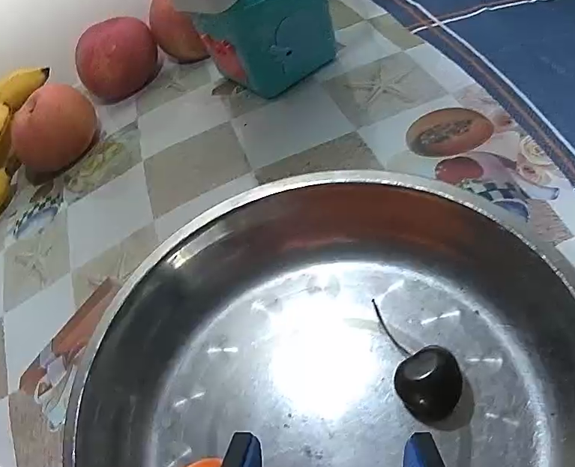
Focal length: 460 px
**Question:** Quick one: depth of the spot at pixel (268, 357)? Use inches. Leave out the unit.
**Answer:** 8.1

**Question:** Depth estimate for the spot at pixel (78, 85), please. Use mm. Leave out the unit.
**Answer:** 411

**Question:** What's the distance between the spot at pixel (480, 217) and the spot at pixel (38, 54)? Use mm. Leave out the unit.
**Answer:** 429

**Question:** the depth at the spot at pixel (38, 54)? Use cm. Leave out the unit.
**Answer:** 39.0

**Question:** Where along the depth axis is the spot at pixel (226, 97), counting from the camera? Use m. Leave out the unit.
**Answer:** 0.331

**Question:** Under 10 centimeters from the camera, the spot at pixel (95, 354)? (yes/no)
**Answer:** No

